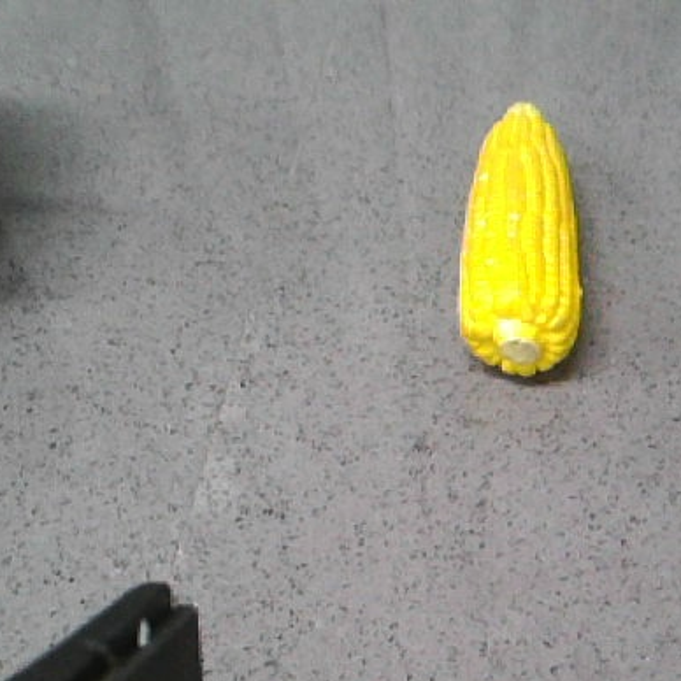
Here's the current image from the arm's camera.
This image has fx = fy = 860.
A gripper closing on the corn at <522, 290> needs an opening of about 4.9 cm.
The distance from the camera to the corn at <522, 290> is 34.0 cm.
